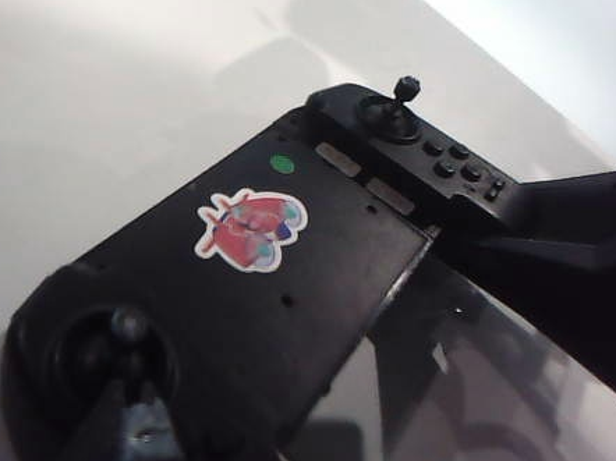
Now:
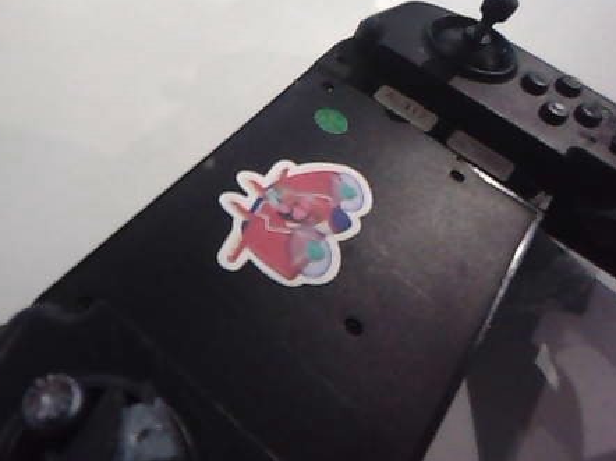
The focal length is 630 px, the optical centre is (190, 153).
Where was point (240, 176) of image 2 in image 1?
[213, 196]
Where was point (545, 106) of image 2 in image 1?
[439, 164]
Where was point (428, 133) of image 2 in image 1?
[353, 178]
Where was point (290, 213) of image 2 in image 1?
[248, 224]
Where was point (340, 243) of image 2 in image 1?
[282, 246]
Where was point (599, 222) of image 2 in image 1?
[477, 246]
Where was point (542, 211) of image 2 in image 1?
[432, 238]
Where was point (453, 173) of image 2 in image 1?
[369, 207]
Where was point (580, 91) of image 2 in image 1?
[468, 155]
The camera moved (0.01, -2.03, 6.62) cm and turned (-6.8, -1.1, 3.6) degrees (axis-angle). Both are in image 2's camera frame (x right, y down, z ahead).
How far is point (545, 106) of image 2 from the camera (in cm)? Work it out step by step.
In image 1: (439, 164)
Lens distortion: small
With the camera's turn undone = (439, 164) rotated by (6.8, 1.1, -3.6) degrees = (453, 73)
Disparity in x = 453 - 545 = -92 px
Pixels from centre = 453 - 190 = 263 px
Depth = (focal length * move right - pixels from centre * move ahead) / disparity = (630 * 0.01 - 263 * 6.62) / (-92) = (6.3 - 1741.06) / (-92) = -1734.76 / (-92) = 18.9 cm
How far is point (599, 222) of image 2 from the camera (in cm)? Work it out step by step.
In image 1: (477, 246)
Lens distortion: small
With the camera's turn undone = (477, 246) rotated by (6.8, 1.1, -3.6) degrees = (492, 153)
Disparity in x = 492 - 599 = -107 px
Pixels from centre = 492 - 190 = 302 px
Depth = (focal length * move right - pixels from centre * move ahead) / disparity = (630 * 0.01 - 302 * 6.62) / (-107) = (6.3 - 1999.24) / (-107) = -1992.94 / (-107) = 18.6 cm
